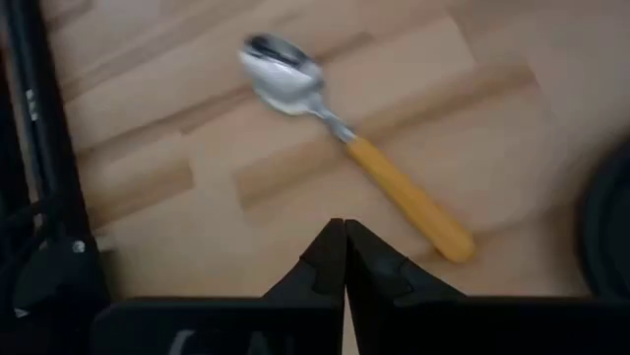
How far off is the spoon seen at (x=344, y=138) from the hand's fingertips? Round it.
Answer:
11cm
